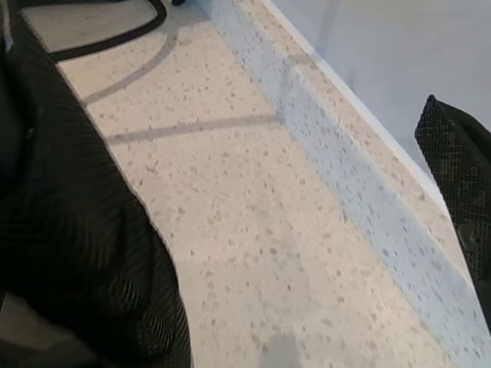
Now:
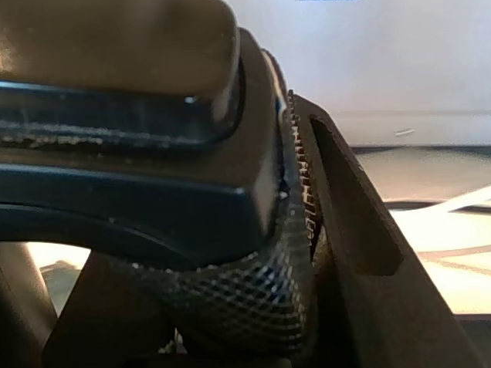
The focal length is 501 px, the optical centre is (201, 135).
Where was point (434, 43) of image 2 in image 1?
out of view
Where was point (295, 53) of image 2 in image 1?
out of view
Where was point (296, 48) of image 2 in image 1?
out of view
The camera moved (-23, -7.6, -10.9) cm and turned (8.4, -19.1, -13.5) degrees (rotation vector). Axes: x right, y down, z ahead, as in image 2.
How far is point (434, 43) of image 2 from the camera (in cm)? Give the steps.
Match in image 1: out of view, so can't triangulate
Depth ≈ 41.1 cm
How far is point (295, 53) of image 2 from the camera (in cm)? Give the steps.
Match in image 1: out of view, so can't triangulate
Depth ≈ 40.4 cm
